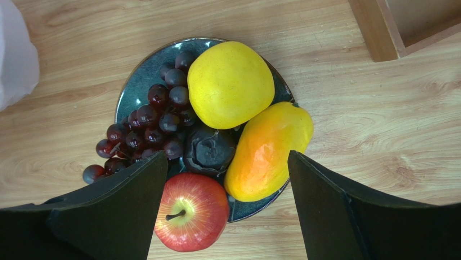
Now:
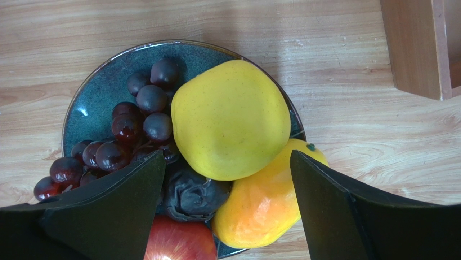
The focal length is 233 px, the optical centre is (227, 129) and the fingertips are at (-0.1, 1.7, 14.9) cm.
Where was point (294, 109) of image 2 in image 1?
[285, 85]
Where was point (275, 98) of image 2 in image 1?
[257, 63]
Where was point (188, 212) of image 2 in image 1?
[203, 163]
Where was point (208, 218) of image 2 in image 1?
[219, 172]
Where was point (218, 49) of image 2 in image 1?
[221, 40]
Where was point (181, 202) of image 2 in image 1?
[196, 153]
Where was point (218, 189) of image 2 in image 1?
[225, 143]
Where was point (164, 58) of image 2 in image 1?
[184, 51]
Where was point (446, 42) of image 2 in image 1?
[390, 12]
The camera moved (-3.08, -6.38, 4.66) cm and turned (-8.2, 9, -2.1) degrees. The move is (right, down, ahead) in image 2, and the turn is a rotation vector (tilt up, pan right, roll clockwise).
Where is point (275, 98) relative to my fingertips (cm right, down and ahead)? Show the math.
Same point in image 1: (257, 63)
Lens distortion: small
Without the rotation = (257, 63) rotated by (8.2, -9, 2.1) degrees = (224, 26)
Shift in y = 26 - 98 = -72 px
Pixels from centre = 26 - 129 = -103 px
Depth = (focal length * move down - pixels from centre * move ahead) / shift = (233 * (-6.38) - (-103) * 4.66) / (-72) = (-1486.54 - (-479.98)) / (-72) = -1006.56 / (-72) = 14.0 cm
Right of the camera = (x - centre x) * depth / focal length = (275 - 227) * 14.0 / 233 = 2.9 cm
Down from the camera = (y - centre y) * depth / focal length = (98 - 129) * 14.0 / 233 = -1.9 cm
From the fingertips = (right, down, depth) - fingertips = (2.9, -1.9, 14.0) - (-0.1, 1.7, 14.9) = (3.0, -3.6, -0.9) cm
Between the fingers? no
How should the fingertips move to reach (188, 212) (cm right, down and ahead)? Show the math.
Same point in image 1: (203, 163)
Lens distortion: small
Without the rotation = (203, 163) rotated by (8.2, -9, 2.1) degrees = (165, 128)
Shift in y = 128 - 212 = -84 px
Pixels from centre = 128 - 129 = -1 px
Depth = (focal length * move down - pixels from centre * move ahead) / shift = (233 * (-6.38) - (-1) * 4.66) / (-84) = (-1486.54 - (-4.66)) / (-84) = -1481.88 / (-84) = 17.6 cm
Right of the camera = (x - centre x) * depth / focal length = (188 - 227) * 17.6 / 233 = -2.9 cm
Down from the camera = (y - centre y) * depth / focal length = (212 - 129) * 17.6 / 233 = 6.3 cm
From the fingertips = (right, down, depth) - fingertips = (-2.9, 6.3, 17.6) - (-0.1, 1.7, 14.9) = (-2.8, 4.6, 2.7) cm
Between the fingers? no
